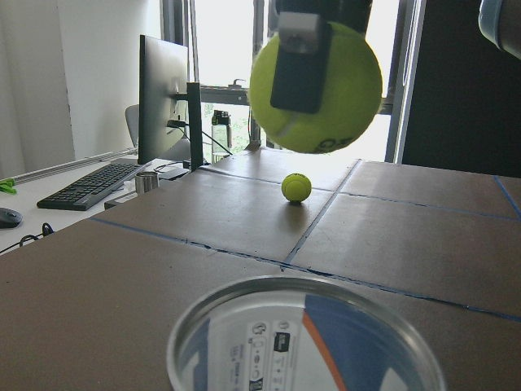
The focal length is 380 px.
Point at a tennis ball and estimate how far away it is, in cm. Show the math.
Pixel: (295, 186)
Edges: (281, 187), (311, 187)
Size in the image = 311 - 281 = 30 px
True size ≈ 6.6 cm
Depth = focal length * true size / size in the image = 380 * 6.6 / 30 = 83.6 cm
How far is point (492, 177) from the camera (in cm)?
112.4
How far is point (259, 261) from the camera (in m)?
0.593
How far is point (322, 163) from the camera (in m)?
1.219
